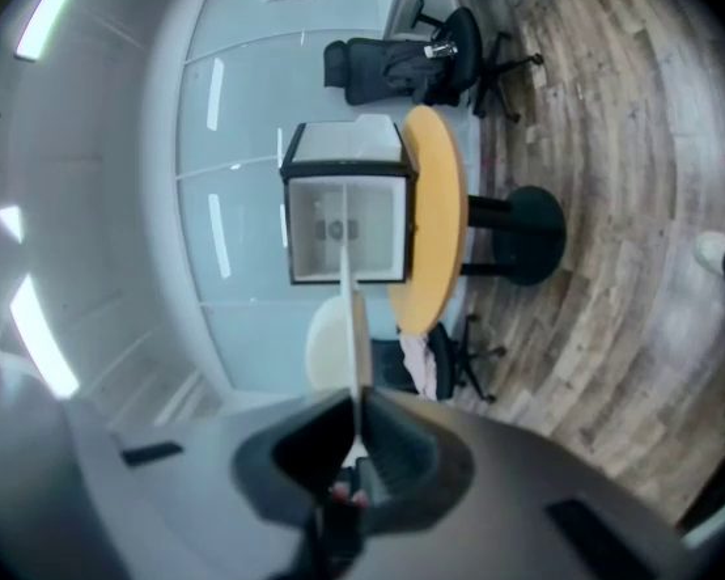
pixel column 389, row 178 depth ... 64.6 centimetres
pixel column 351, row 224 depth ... 86.3 centimetres
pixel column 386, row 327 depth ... 156.2 centimetres
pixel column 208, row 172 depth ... 107.5 centimetres
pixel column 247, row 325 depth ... 153.6 centimetres
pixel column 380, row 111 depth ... 103.9 centimetres
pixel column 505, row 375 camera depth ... 105.9 centimetres
